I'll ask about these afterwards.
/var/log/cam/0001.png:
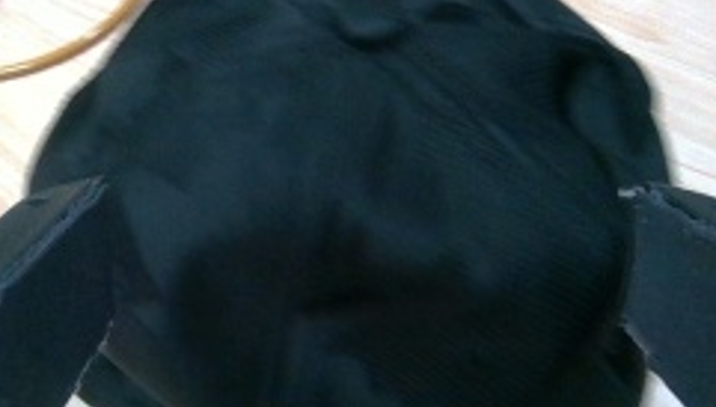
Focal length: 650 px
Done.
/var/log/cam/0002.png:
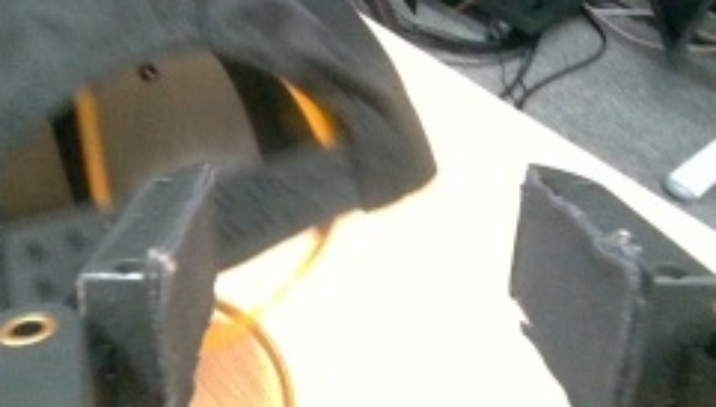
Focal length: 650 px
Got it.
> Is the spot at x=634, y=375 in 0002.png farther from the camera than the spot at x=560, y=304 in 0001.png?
no
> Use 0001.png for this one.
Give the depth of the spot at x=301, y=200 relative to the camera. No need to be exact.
123 millimetres
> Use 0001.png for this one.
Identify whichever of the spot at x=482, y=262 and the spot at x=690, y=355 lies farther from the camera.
the spot at x=482, y=262
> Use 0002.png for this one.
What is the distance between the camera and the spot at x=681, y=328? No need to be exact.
73 millimetres
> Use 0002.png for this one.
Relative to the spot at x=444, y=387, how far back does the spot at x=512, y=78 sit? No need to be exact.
1413 millimetres
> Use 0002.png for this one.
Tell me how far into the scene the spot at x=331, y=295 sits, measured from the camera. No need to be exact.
393 millimetres
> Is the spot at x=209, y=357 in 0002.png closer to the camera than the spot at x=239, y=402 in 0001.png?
no
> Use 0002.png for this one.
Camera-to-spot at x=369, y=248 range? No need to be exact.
423 millimetres
